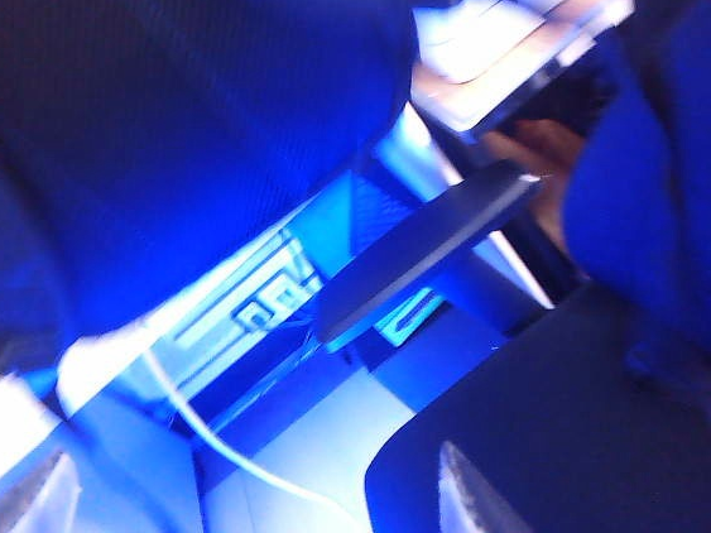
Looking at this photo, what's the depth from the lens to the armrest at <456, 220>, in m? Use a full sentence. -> Seen from the camera, the armrest at <456, 220> lies at a depth of 0.550 m.
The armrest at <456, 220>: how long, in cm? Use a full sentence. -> In the real world, the longest dimension of the armrest at <456, 220> is about 25.4 cm.
